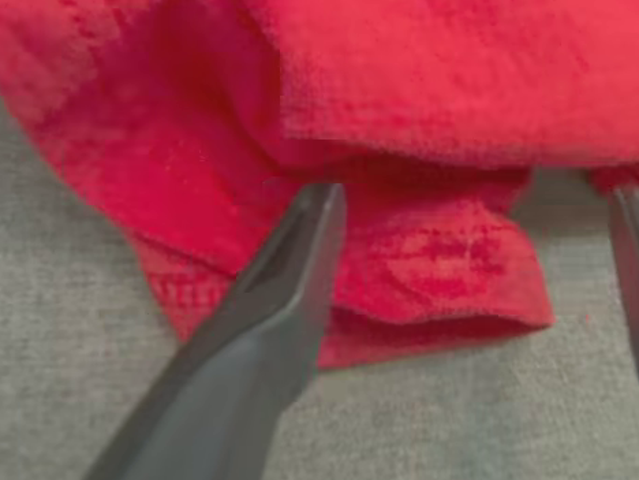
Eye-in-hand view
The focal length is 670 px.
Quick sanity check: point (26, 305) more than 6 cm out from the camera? yep
